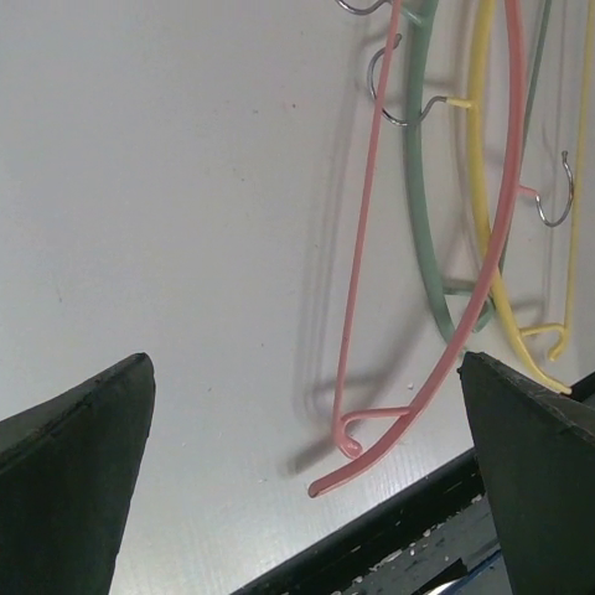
Give the horizontal offset in the image from the fingertips to the metal hook at [549, 223]. Answer in mm.
Lining my fingers up with the metal hook at [549, 223] takes a sideways move of 181 mm right.
In the direction the fingers point, how far is the metal hook at [549, 223] ahead of the jaws? Answer in mm.
Counting only the direction the gripper points, the metal hook at [549, 223] is ahead of the jaw tips by 218 mm.
